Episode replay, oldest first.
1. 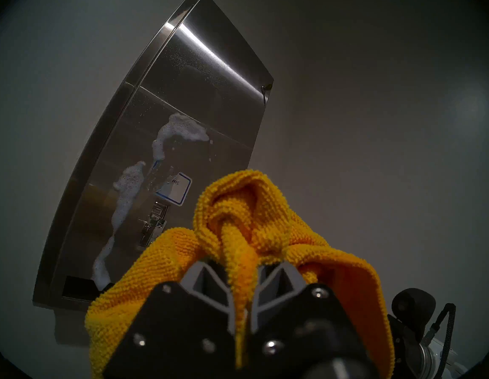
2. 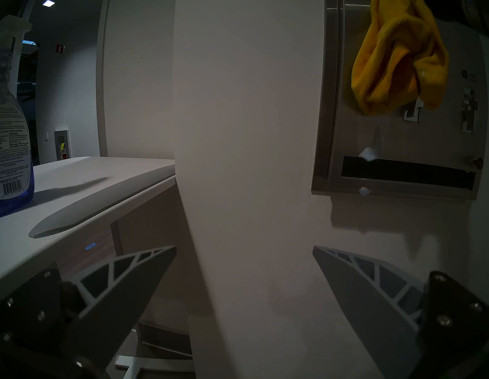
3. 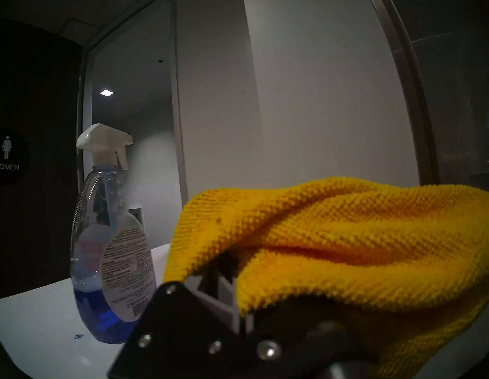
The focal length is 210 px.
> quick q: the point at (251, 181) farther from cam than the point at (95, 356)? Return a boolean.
true
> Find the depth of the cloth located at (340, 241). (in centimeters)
8
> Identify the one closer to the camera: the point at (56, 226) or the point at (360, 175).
point at (360, 175)
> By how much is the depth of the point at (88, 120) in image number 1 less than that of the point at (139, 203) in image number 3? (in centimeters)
290
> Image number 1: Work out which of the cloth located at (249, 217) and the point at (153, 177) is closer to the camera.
cloth located at (249, 217)
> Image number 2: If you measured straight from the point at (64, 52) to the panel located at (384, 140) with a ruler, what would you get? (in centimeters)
381
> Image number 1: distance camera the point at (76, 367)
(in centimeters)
26
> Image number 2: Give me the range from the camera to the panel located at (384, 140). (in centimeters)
31
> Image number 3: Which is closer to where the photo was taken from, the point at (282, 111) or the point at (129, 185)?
point at (282, 111)
